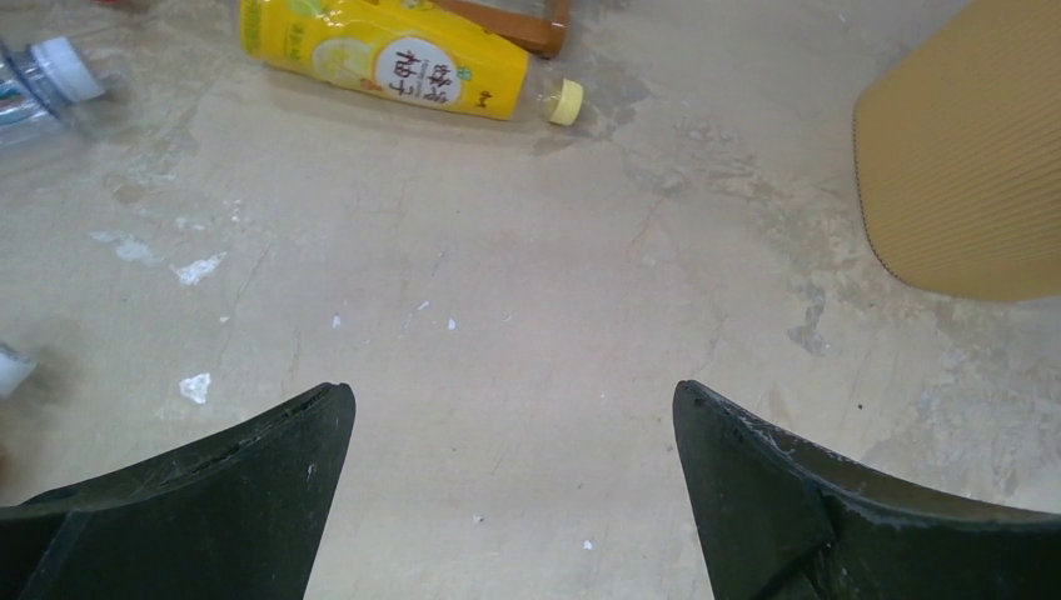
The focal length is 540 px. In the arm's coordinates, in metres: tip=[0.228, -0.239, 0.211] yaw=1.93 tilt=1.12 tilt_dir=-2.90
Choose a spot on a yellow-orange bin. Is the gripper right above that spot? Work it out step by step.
Yellow-orange bin: at (962, 163)
Going straight down, the gripper lands at: (448, 424)
Offset right in the image ≈ 0.330 m
Offset up in the image ≈ 0.174 m
Image right, in the arm's axes = (cos(yaw), sin(yaw)) = (cos(1.93), sin(1.93)) = (-0.352, 0.936)
Image up, in the arm's axes = (-sin(yaw), cos(yaw)) = (-0.936, -0.352)
Move = offset right · image right + offset up · image up = 0.330 · (-0.352, 0.936) + 0.174 · (-0.936, -0.352) = (-0.279, 0.248) m
Target = tip + move = (0.228, -0.239) + (-0.279, 0.248) = (-0.051, 0.009) m
Length of the move = √((-0.279)² + 0.248²) = 0.373 m
Lined up (within 0.02 m)? 0.373 ≥ 0.02, so no
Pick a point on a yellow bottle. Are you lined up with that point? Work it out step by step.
Yellow bottle: at (388, 56)
Going straight down, the gripper lands at: (448, 424)
Offset right in the image ≈ -0.051 m
Offset up in the image ≈ 0.215 m
Image right, in the arm's axes = (cos(yaw), sin(yaw)) = (cos(1.93), sin(1.93)) = (-0.352, 0.936)
Image up, in the arm's axes = (-sin(yaw), cos(yaw)) = (-0.936, -0.352)
Move = offset right · image right + offset up · image up = -0.051 · (-0.352, 0.936) + 0.215 · (-0.936, -0.352) = (-0.183, -0.123) m
Target = tip + move = (0.228, -0.239) + (-0.183, -0.123) = (0.045, -0.362) m
Length of the move = √((-0.183)² + (-0.123)²) = 0.220 m
Lined up (within 0.02 m)? 0.220 ≥ 0.02, so no
